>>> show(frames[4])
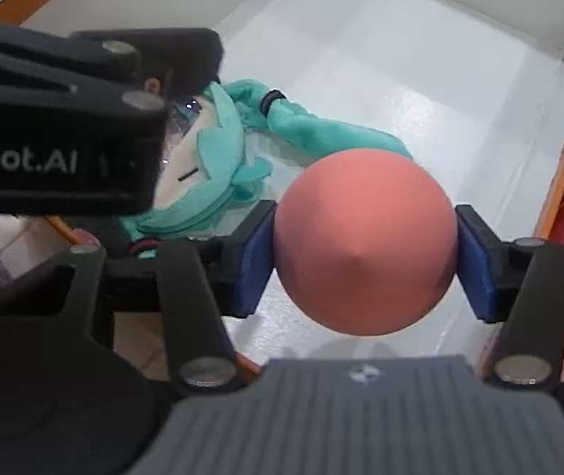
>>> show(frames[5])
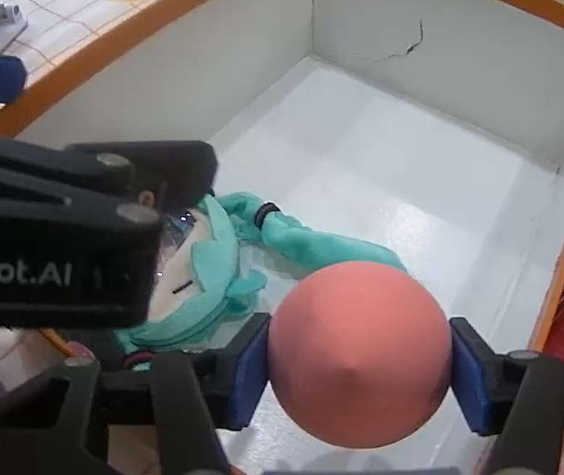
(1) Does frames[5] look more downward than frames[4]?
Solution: no
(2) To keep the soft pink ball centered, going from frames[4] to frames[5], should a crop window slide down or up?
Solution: down
